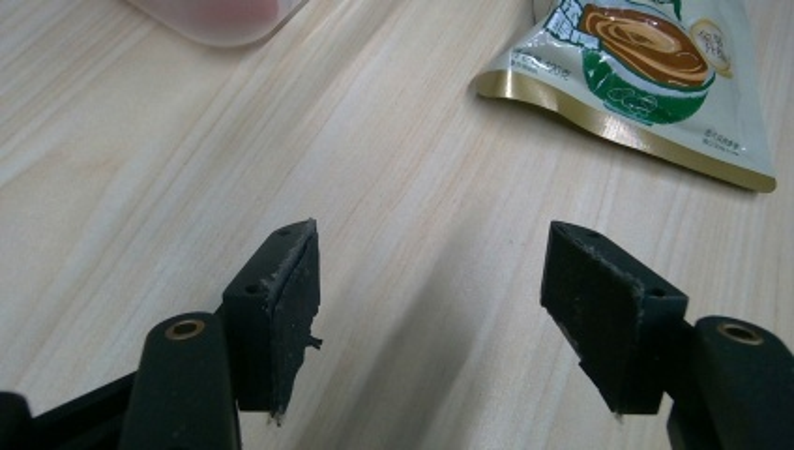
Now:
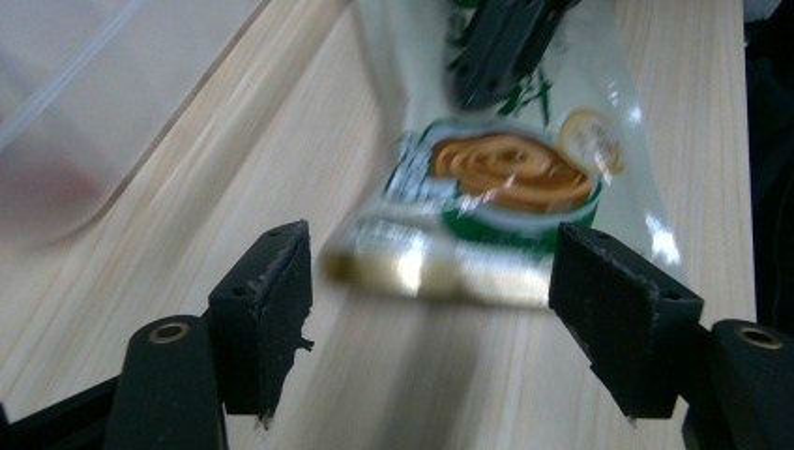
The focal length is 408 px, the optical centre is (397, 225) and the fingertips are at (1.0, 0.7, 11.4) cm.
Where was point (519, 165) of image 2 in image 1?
[649, 47]
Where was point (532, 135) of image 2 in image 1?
[671, 21]
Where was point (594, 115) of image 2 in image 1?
[714, 28]
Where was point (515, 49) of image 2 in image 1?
out of view
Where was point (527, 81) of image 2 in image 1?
out of view
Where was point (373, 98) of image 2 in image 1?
out of view
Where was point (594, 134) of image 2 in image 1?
[715, 41]
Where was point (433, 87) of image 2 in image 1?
out of view
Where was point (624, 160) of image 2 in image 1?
[732, 71]
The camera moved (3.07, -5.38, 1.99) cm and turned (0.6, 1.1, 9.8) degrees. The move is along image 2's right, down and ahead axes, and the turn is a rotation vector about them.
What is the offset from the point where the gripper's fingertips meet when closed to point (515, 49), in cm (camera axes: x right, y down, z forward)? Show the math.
Match in image 1: out of view, so can't triangulate
Estimated depth ~ 14.8 cm
Right of the camera = (x - centre x) * depth / focal length = (515 - 397) * 14.8 / 408 = 4.3 cm
Down from the camera = (y - centre y) * depth / focal length = (49 - 225) * 14.8 / 408 = -6.4 cm
Offset = (right, down, depth) - fingertips = (4.3, -6.4, 14.8) - (1.0, 0.7, 11.4) = (3.3, -7.1, 3.4) cm
Between the fingers? no
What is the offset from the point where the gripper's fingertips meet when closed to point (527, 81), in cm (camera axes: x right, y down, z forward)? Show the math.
Match in image 1: out of view, so can't triangulate
Estimated depth ~ 15.6 cm
Right of the camera = (x - centre x) * depth / focal length = (527 - 397) * 15.6 / 408 = 5.0 cm
Down from the camera = (y - centre y) * depth / focal length = (81 - 225) * 15.6 / 408 = -5.5 cm
Offset = (right, down, depth) - fingertips = (5.0, -5.5, 15.6) - (1.0, 0.7, 11.4) = (4.0, -6.2, 4.2) cm
Between the fingers? no
